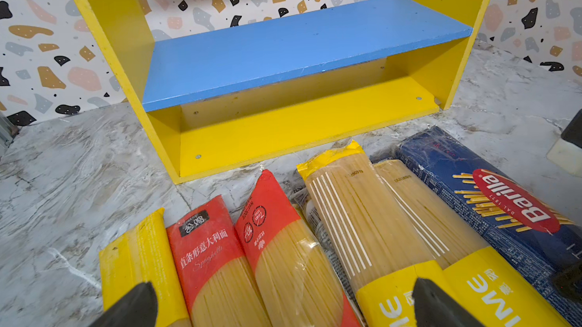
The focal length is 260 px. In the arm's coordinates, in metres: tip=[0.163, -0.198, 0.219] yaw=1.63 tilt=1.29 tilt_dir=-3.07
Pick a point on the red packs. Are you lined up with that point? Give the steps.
Red packs: at (216, 268)
Going straight down, the gripper lands: below the picture
Error right in the picture ≈ -0.084 m
Error up in the picture ≈ 0.100 m
Picture right, in the arm's axes = (cos(yaw), sin(yaw)) = (cos(1.63), sin(1.63)) = (-0.059, 0.998)
Picture up, in the arm's axes = (-sin(yaw), cos(yaw)) = (-0.998, -0.059)
Move = error right × picture right + error up × picture up = -0.084 × (-0.059, 0.998) + 0.100 × (-0.998, -0.059) = (-0.095, -0.090) m
New position = tip + move = (0.163, -0.198) + (-0.095, -0.090) = (0.068, -0.288) m
Length of the move = √((-0.095)² + (-0.090)²) = 0.131 m
Lined up (within 0.02 m)? 0.131 ≥ 0.02, so no
